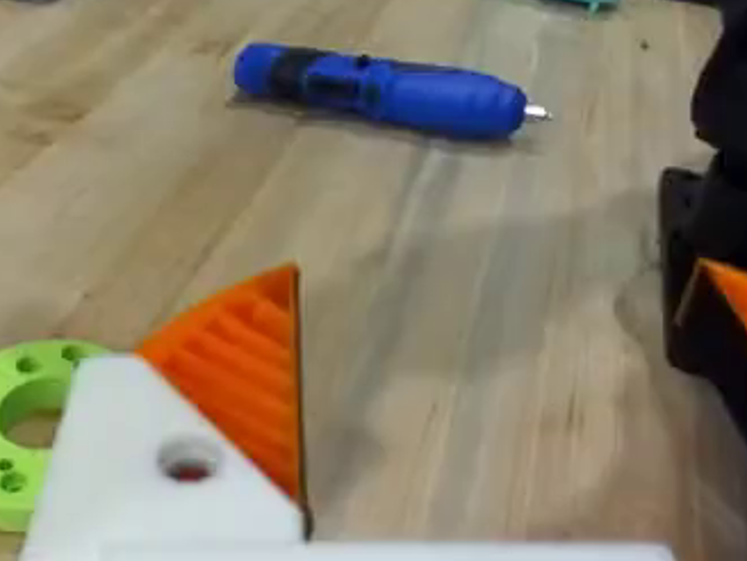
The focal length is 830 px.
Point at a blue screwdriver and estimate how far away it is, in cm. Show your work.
Location: (431, 99)
Opposite edges: (235, 65), (547, 118)
Size in the image = √((547 − 235)² + (118 − 65)²) = 316 px
Real size ≈ 22.6 cm
Distance = focal length × real size / size in the image = 830 × 22.6 / 316 = 59.4 cm
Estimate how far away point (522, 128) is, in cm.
60.6
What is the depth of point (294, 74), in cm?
57.6
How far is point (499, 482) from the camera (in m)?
0.351
